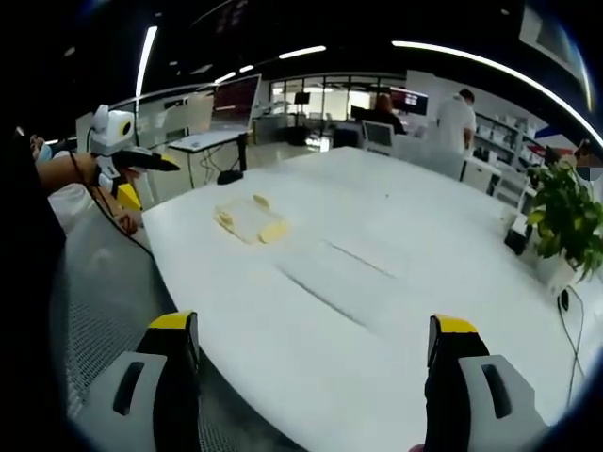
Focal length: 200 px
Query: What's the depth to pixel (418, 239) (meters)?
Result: That's 0.390m.
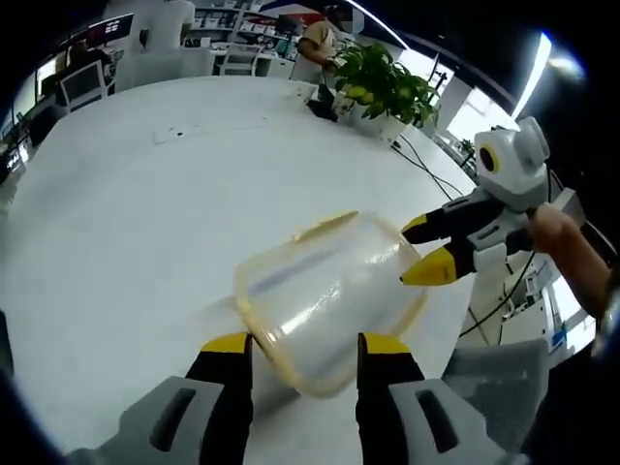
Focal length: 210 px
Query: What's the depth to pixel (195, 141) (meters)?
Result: That's 0.295m.
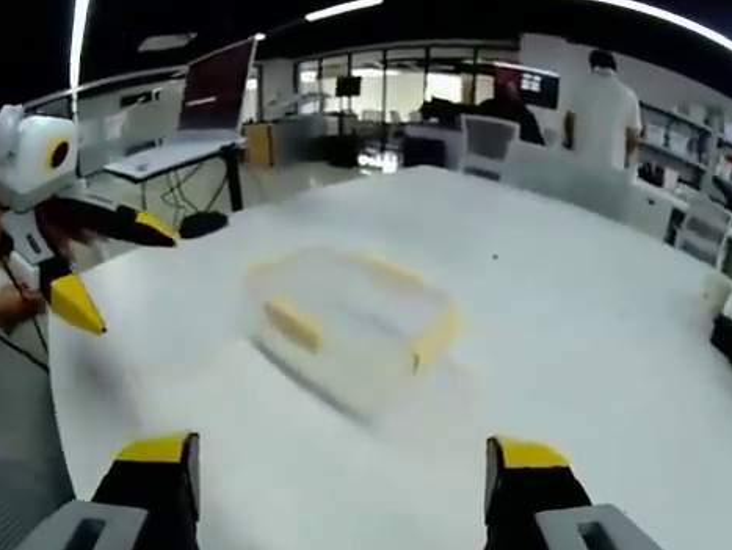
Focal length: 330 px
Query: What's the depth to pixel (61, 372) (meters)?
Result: That's 0.236m.
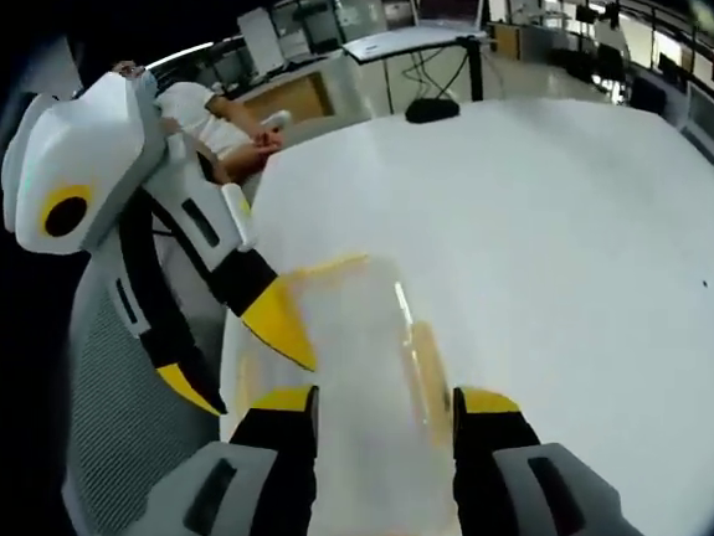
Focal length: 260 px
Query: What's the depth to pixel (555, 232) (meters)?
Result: That's 0.207m.
